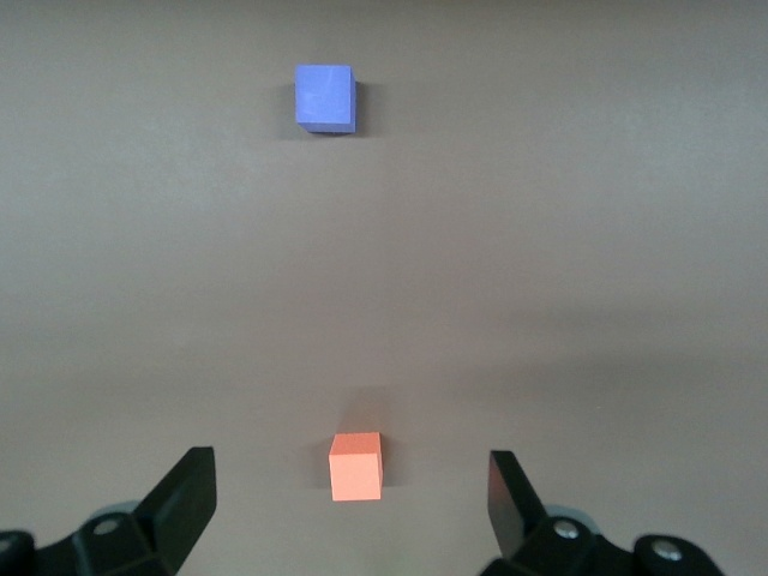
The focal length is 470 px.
- Identify whether the end effector should move up or down in the wrist image to point at the blue block at [324, 84].
- up
- if the hand moves 55 centimetres straight ahead, does it still fall short of the blue block at [324, 84]
- no
- If you want to line up with the orange block at [355, 453], is it a left or a right move?
- left
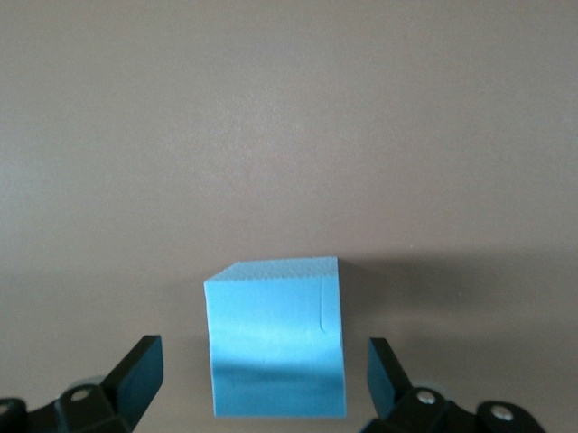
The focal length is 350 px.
- Identify whether the end effector should move up or down in the wrist image to point at the blue block.
- up
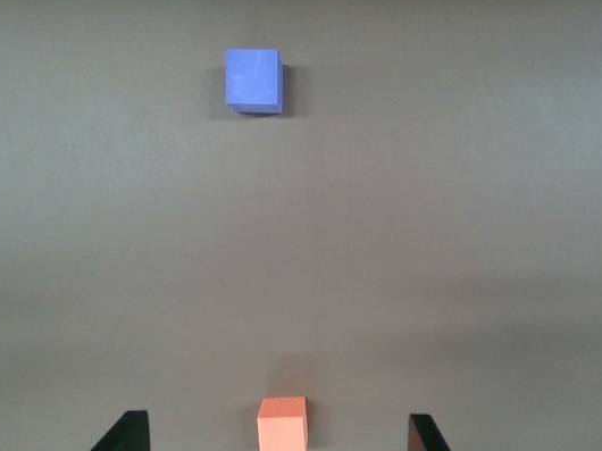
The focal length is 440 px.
- Identify whether the end effector should move up or down in the wrist image to point at the blue block at [254, 72].
- up
